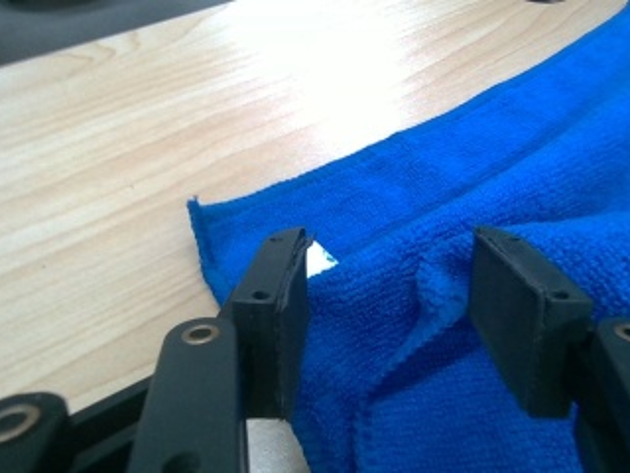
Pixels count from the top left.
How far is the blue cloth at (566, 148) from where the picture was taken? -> Close to 14.5 centimetres.
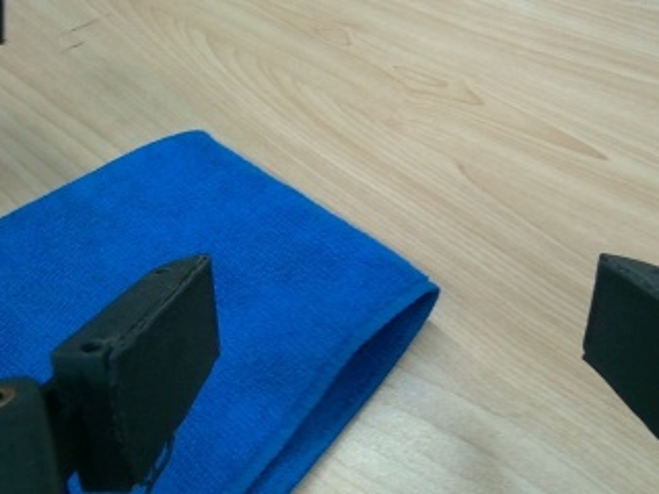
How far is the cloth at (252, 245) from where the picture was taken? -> Close to 16.9 centimetres.
